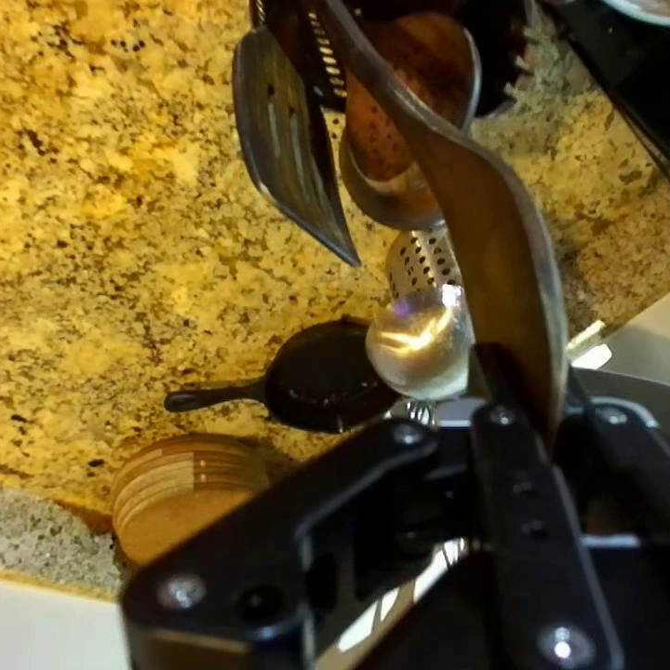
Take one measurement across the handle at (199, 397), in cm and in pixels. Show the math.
Actual span ≈ 10.1 cm
Endpoints: (164, 402), (262, 390)
Apparent span = √((262 - 164)² + (402 - 390)²) = 99 px
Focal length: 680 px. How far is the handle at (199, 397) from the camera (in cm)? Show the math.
Distance = focal length · actual span / apparent span = 680 · 10.1 / 99 = 69.4 cm
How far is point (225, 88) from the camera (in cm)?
52.1
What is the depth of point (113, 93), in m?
0.505
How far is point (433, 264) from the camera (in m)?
0.586
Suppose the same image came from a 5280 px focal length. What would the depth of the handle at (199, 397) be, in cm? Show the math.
Distance = focal length · actual span / apparent span = 5280 · 10.1 / 99 = 538.7 cm
